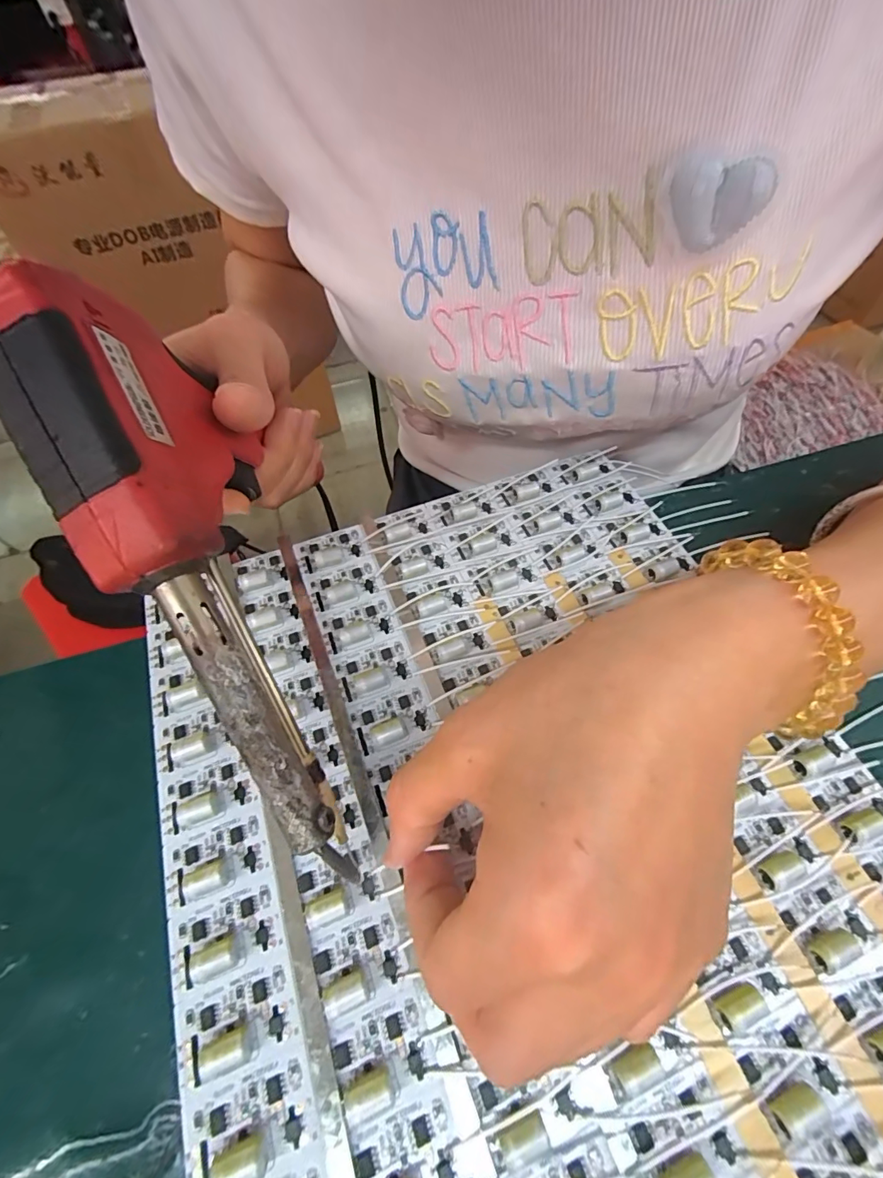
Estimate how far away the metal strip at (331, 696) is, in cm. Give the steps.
Edges: (282, 532), (382, 851)
Real size ≈ 13.8 cm
Apparent size = √((382 - 282)² + (851 - 532)²) = 334 px
Focal length ≈ 470 px
Distance = focal length · real size / apparent size = 470 · 13.8 / 334 = 19.4 cm
